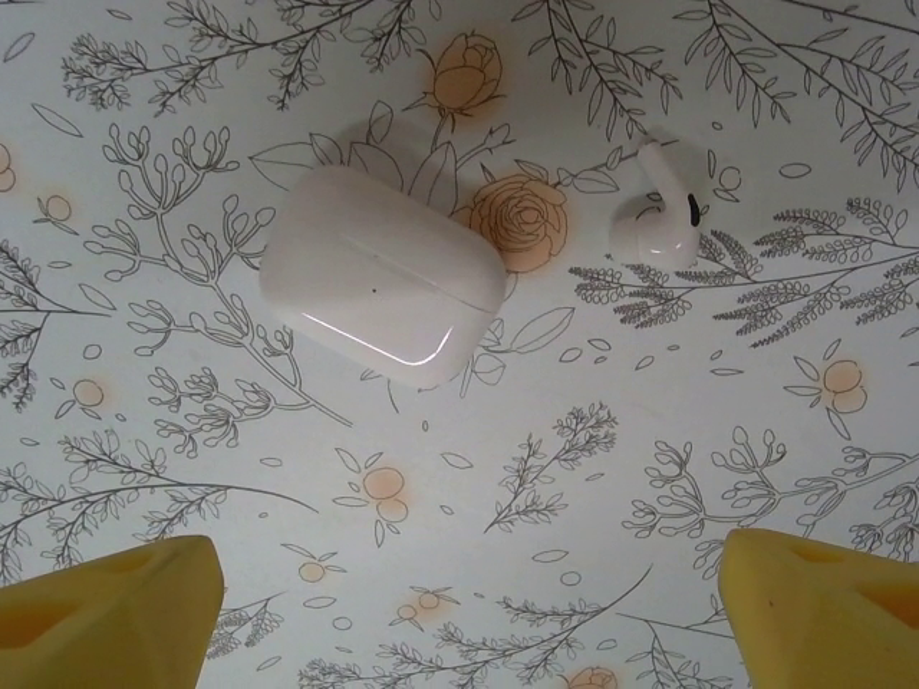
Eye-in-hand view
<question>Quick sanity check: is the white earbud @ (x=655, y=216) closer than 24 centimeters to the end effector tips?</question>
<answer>yes</answer>
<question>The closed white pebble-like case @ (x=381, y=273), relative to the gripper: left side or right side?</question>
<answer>Left, no doubt.</answer>
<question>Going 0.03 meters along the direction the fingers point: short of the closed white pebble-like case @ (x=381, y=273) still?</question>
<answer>yes</answer>
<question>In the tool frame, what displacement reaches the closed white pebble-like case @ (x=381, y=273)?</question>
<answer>It's 2.1 centimeters to the left, 3.0 centimeters up and 6.0 centimeters forward in the gripper's frame.</answer>
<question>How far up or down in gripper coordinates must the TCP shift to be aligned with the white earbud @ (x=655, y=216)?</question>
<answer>In the gripper's frame, the vertical correction needed to align with the white earbud @ (x=655, y=216) is 4.1 centimeters up.</answer>
